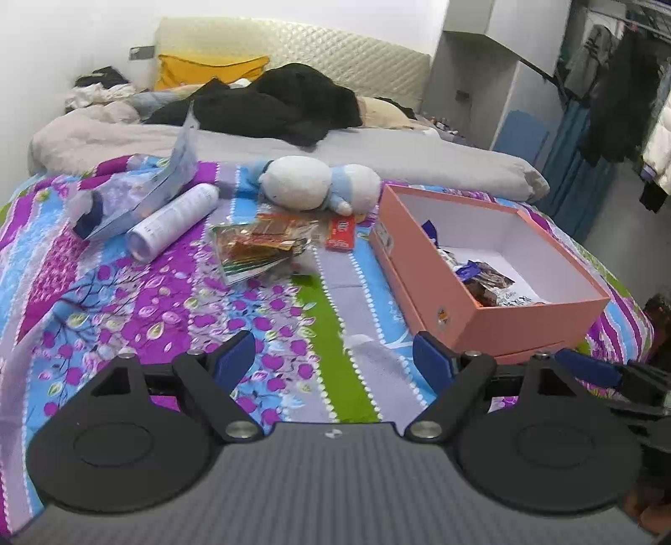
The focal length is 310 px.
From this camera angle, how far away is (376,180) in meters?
0.603

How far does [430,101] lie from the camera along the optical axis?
2042 millimetres

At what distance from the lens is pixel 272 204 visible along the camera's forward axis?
595 mm

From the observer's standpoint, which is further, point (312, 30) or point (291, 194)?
point (312, 30)

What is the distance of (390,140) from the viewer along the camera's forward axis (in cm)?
99.4

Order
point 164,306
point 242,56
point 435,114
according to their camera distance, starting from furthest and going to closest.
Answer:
point 435,114
point 242,56
point 164,306

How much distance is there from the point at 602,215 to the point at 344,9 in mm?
2451

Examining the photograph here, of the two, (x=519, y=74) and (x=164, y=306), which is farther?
(x=519, y=74)

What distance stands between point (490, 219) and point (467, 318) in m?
0.390

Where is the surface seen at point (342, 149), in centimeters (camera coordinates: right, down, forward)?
(2.2, -32.5, 85.8)

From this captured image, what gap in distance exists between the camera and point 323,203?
594 millimetres

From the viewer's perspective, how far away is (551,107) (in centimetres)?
179.7

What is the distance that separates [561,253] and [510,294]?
6.48 inches

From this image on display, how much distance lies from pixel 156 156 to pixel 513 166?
1.224 metres

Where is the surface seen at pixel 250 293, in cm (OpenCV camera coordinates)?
(-11.5, 4.2, 41.9)

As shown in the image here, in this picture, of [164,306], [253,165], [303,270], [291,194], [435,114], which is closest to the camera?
[164,306]

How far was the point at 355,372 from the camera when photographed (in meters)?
0.342

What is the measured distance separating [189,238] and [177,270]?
0.298 ft

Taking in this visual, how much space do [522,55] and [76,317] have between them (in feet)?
8.022

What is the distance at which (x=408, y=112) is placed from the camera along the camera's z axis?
149.9 centimetres

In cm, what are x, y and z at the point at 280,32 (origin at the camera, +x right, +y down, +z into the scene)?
(-33.1, -140.5, 151.9)

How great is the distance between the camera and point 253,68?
1505mm

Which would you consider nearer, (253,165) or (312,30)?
(253,165)
